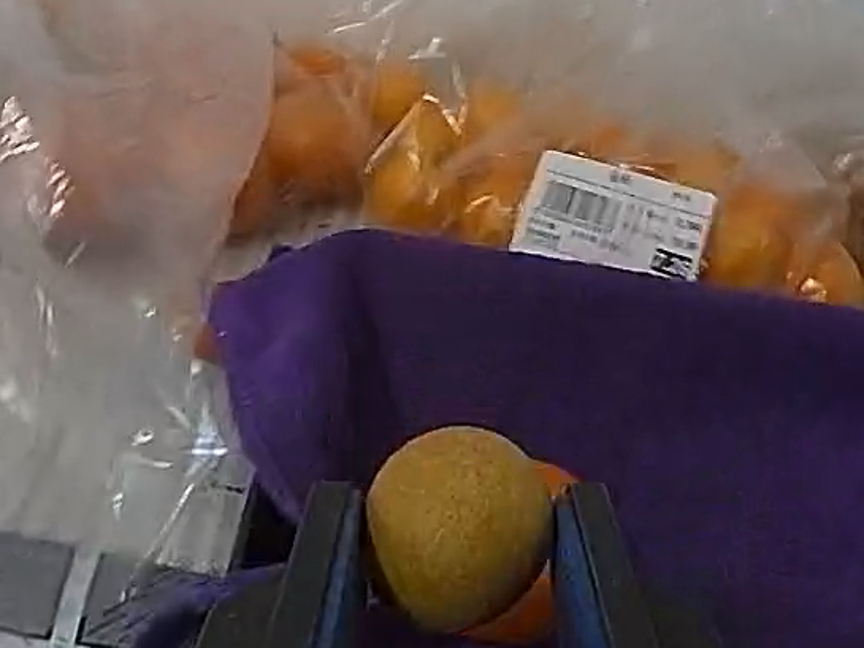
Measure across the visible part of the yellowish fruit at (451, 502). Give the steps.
Physical size ≈ 2.4 cm
Opposite edges: (424, 434), (496, 615)
Size in pixels = √((496 − 424)² + (615 − 434)²) = 195 px
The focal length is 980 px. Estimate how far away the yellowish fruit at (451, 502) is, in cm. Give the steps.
Distance from the camera = focal length × physical size / size in pixels = 980 × 2.4 / 195 = 12.1 cm
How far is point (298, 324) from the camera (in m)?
0.217
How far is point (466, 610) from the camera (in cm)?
11.2
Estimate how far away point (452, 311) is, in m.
0.245
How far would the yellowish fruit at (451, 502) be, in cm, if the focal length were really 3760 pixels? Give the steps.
Distance from the camera = focal length × physical size / size in pixels = 3760 × 2.4 / 195 = 46.3 cm
